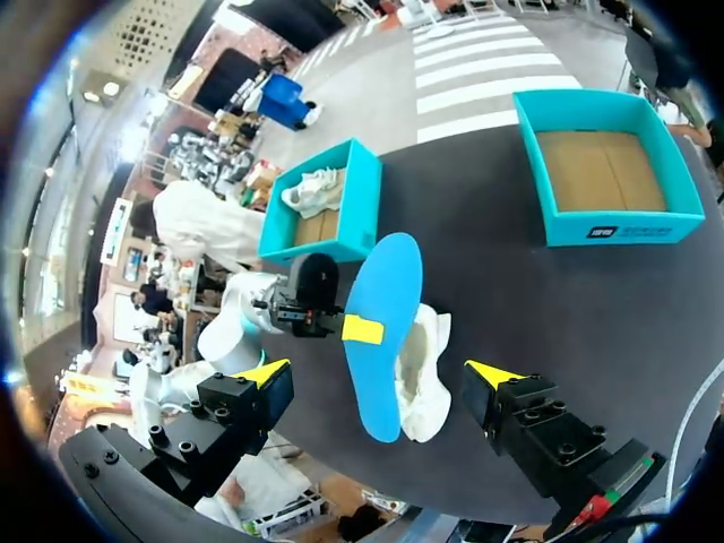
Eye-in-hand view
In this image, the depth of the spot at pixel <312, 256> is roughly 12 in.
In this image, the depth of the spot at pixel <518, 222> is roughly 16 in.
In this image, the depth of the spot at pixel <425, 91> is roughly 64 in.
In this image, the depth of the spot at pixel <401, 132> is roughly 66 in.
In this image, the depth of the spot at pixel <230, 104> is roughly 151 in.
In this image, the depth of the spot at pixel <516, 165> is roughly 17 in.
